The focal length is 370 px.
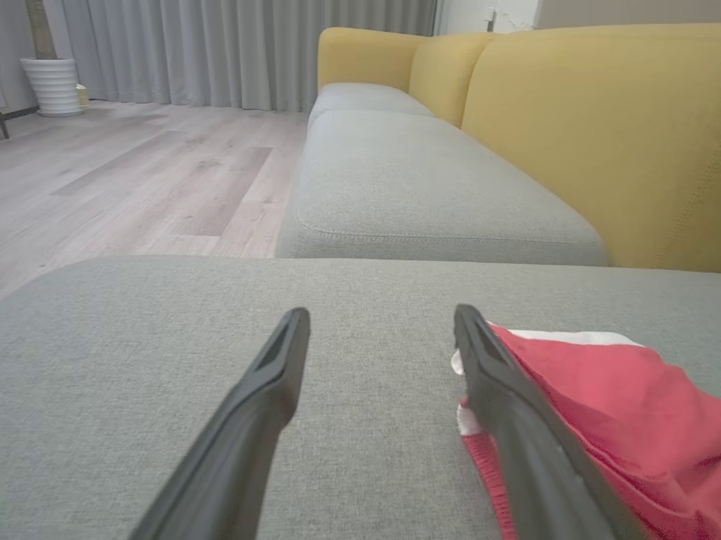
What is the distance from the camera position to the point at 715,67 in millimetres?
492

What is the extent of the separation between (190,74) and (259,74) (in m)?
0.604

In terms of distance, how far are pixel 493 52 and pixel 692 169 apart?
0.926 metres

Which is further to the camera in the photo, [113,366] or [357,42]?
[357,42]

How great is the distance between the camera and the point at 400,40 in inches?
98.41

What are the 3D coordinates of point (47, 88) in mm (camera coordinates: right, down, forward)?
(-2181, -1267, 2611)

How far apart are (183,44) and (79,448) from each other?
3888mm

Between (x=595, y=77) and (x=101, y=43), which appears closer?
(x=595, y=77)

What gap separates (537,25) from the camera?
1536mm

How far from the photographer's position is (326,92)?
82.37 inches

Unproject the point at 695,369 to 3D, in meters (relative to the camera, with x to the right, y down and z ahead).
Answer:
(0.259, 0.077, 0.260)

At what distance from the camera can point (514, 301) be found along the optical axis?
0.337 m

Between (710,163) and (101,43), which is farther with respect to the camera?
(101,43)

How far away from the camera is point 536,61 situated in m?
0.962

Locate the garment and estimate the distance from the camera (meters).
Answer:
[635,419], 0.166 meters

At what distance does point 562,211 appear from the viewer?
25.83 inches

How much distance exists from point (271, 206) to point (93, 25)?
119.43 inches

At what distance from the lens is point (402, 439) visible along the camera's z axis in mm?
206
